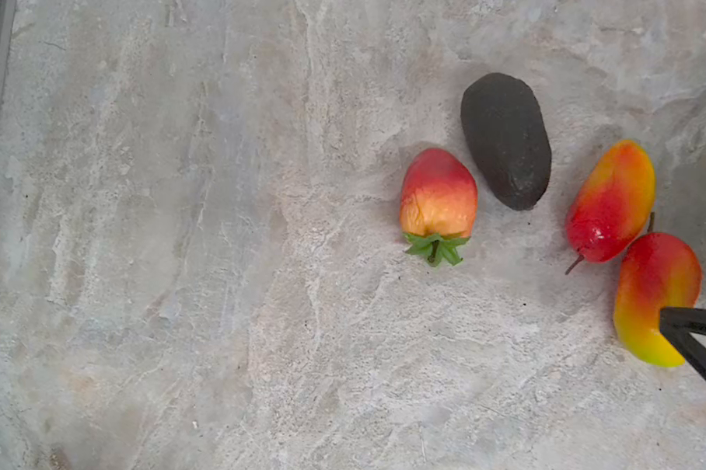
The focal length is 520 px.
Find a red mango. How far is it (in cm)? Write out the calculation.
Pixel: (657, 269)
Endpoints: (643, 360), (668, 234)
Size in the image = sqrt((668 - 643)**2 + (360 - 234)**2) = 128 px
Actual size ~ 7.8 cm
Distance from the camera = focal length * actual size / size in the image = 520 * 7.8 / 128 = 31.7 cm
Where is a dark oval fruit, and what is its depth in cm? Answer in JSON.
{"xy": [501, 123], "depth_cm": 34.7}
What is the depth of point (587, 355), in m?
0.359
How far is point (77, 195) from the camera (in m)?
0.387
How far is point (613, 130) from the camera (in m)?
0.391
